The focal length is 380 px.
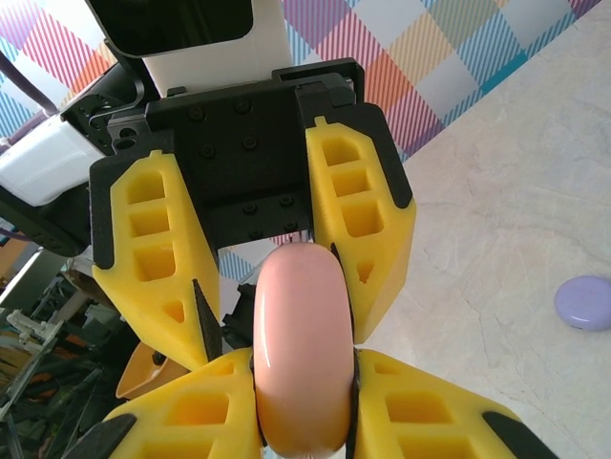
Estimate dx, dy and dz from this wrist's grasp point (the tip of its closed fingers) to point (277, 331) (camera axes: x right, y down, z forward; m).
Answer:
(-0.006, -0.015, -0.017)

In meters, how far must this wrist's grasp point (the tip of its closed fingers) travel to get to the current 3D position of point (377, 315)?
0.02

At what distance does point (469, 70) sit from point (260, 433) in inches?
29.37

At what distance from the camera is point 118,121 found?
132 millimetres

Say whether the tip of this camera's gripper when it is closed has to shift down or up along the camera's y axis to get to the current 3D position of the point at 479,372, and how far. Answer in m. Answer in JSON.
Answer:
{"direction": "down", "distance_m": 0.104}

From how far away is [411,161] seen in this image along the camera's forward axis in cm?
67.9

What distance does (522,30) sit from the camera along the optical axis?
25.05 inches

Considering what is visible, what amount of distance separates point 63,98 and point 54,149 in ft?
1.52

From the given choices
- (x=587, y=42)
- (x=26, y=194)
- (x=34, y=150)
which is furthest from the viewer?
(x=587, y=42)

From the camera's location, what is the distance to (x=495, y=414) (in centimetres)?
6.0

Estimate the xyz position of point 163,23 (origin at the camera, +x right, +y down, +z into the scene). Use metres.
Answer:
(-0.037, -0.056, 0.100)

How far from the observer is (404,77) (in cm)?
67.1

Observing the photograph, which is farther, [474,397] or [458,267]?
[458,267]

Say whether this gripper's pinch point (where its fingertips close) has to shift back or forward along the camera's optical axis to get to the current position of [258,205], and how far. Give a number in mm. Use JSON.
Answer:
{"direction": "forward", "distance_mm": 57}

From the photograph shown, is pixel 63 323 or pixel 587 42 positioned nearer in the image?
pixel 587 42

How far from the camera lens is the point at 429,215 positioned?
0.56 metres

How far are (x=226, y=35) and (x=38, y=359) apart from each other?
366.0cm

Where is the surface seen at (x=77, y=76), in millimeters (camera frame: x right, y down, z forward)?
(-387, -268, 644)

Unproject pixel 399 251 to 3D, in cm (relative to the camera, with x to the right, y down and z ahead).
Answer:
(2.6, 0.6, 9.9)

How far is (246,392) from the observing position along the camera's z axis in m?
0.07

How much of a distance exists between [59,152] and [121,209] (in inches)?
9.81

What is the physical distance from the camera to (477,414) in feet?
0.20

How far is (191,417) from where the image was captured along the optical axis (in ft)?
0.23

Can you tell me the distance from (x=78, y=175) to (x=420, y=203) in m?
0.46

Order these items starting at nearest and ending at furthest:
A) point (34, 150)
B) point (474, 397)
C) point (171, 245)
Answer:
point (474, 397) < point (171, 245) < point (34, 150)

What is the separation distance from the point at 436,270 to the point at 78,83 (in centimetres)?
66.5
